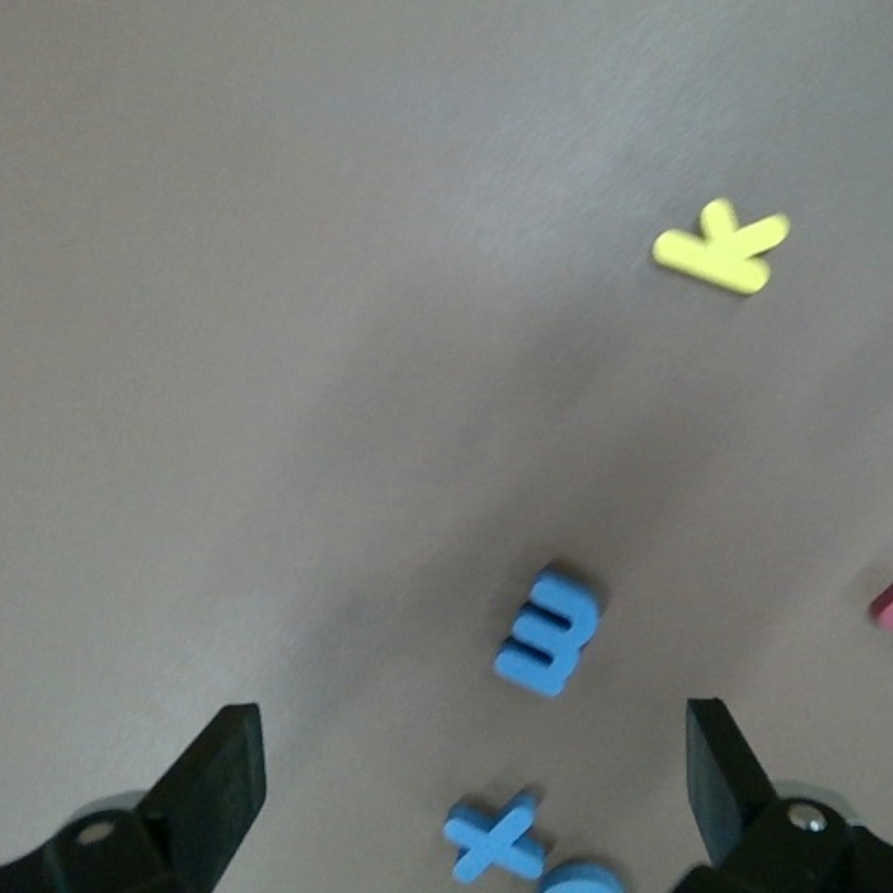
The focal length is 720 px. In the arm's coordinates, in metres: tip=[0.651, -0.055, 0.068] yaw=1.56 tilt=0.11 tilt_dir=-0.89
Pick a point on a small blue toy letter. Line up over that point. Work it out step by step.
Small blue toy letter: pixel (553, 627)
Where the gripper would land: (506, 593)
Offset right in the picture ~ 0.016 m
Offset up in the picture ~ -0.010 m
Picture right, in the arm's axes = (cos(yaw), sin(yaw)) = (cos(1.56), sin(1.56)) = (0.011, 1.000)
Picture up, in the arm's axes = (-sin(yaw), cos(yaw)) = (-1.000, 0.011)
Move = offset right * picture right + offset up * picture up = 0.016 * (0.011, 1.000) + (-0.010) * (-1.000, 0.011) = (0.010, 0.016) m
Target = tip + move = (0.651, -0.055) + (0.010, 0.016) = (0.661, -0.039) m
Distance to move = sqrt(0.010**2 + 0.016**2) = 0.019 m
Lined up before the move (within 0.02 m)? 0.019 < 0.02, so yes
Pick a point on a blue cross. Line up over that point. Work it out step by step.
Blue cross: pixel (501, 841)
Where the gripper would land: (506, 593)
Offset right in the picture ~ -0.002 m
Offset up in the picture ~ -0.089 m
Picture right, in the arm's axes = (cos(yaw), sin(yaw)) = (cos(1.56), sin(1.56)) = (0.011, 1.000)
Picture up, in the arm's axes = (-sin(yaw), cos(yaw)) = (-1.000, 0.011)
Move = offset right * picture right + offset up * picture up = -0.002 * (0.011, 1.000) + (-0.089) * (-1.000, 0.011) = (0.089, -0.003) m
Target = tip + move = (0.651, -0.055) + (0.089, -0.003) = (0.740, -0.058) m
Distance to move = sqrt(0.089**2 + (-0.003)**2) = 0.089 m
Lined up before the move (within 0.02 m)? 0.089 >= 0.02, so no
